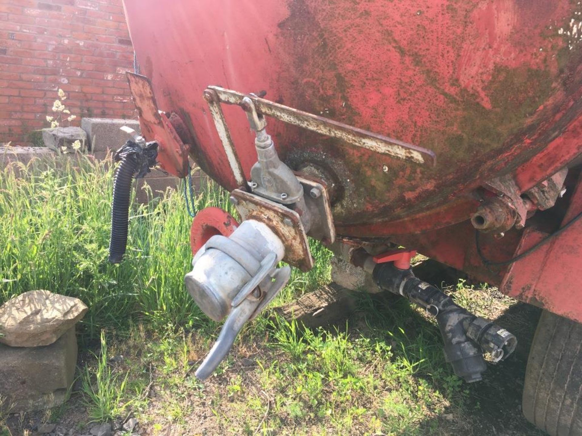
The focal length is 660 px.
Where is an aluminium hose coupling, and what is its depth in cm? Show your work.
Location: (235, 282)
Edge pixels: (197, 377), (260, 222)
Apparent size = sqrt((260 - 197)**2 + (377 - 222)**2) = 167 px
Real size ~ 37.7 cm
Distance = focal length * real size / apparent size = 660 * 37.7 / 167 = 149.0 cm
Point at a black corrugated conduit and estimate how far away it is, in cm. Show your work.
Location: (123, 191)
Edge pixels: (111, 262), (137, 143)
Apparent size = sqrt((137 - 111)**2 + (262 - 143)**2) = 122 px
Real size ~ 35.6 cm
Distance = focal length * real size / apparent size = 660 * 35.6 / 122 = 192.6 cm
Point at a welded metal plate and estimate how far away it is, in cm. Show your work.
Location: (158, 127)
Edge pixels: (128, 71), (182, 176)
Apparent size = sqrt((182 - 128)**2 + (176 - 71)**2) = 118 px
Real size ~ 36.1 cm
Distance = focal length * real size / apparent size = 660 * 36.1 / 118 = 201.9 cm
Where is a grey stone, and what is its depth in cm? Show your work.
Location: (106, 133)
Edge pixels: (87, 137), (139, 128)
Apparent size = sqrt((139 - 87)**2 + (137 - 128)**2) = 53 px
Real size ~ 34.3 cm
Distance = focal length * real size / apparent size = 660 * 34.3 / 53 = 427.1 cm
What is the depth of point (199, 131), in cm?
193.1
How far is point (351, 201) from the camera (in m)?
1.670
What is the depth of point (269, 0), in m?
1.623
